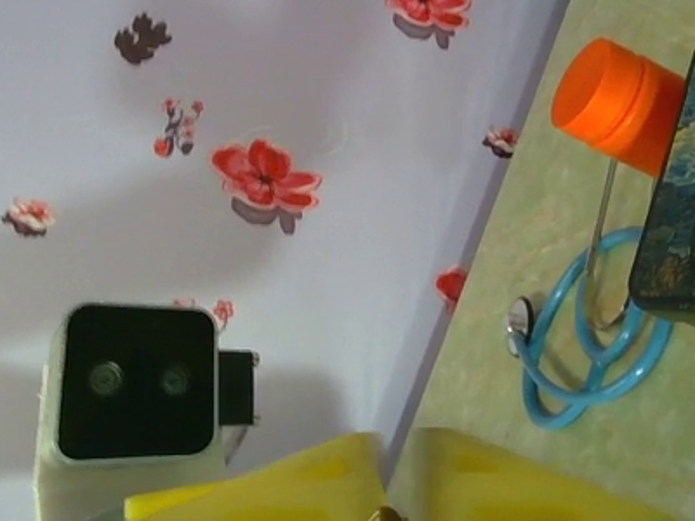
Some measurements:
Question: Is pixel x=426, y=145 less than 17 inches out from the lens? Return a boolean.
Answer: False

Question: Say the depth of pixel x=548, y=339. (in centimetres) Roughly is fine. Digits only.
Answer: 48

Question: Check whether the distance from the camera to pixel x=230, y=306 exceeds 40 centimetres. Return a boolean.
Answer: True

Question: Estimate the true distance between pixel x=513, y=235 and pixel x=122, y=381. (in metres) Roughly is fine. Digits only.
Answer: 0.48

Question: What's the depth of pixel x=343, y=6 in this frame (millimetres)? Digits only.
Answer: 739

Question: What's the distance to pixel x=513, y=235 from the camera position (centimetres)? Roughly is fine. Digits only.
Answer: 61

